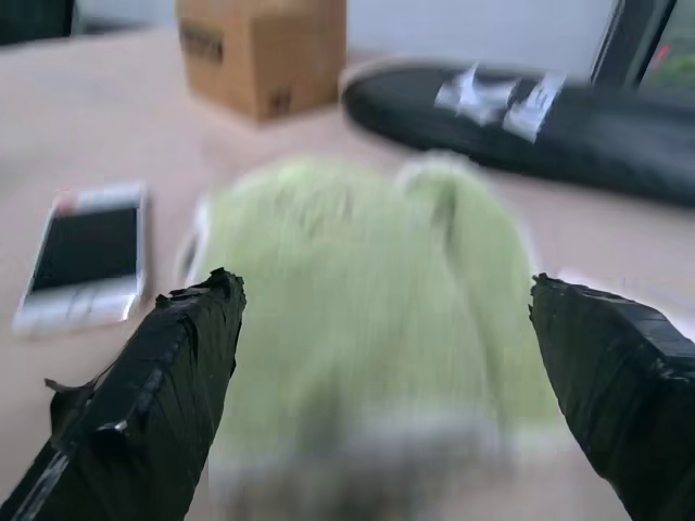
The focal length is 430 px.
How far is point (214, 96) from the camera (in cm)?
41.7
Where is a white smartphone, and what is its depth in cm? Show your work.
Position in the image: (88, 281)
Opposite edges: (36, 259), (144, 259)
Size in the image = 144 - 36 = 108 px
Physical size ~ 5.9 cm
Distance from the camera = focal length * physical size / size in the image = 430 * 5.9 / 108 = 23.5 cm
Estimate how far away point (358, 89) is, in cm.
39.0
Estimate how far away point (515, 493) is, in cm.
13.8
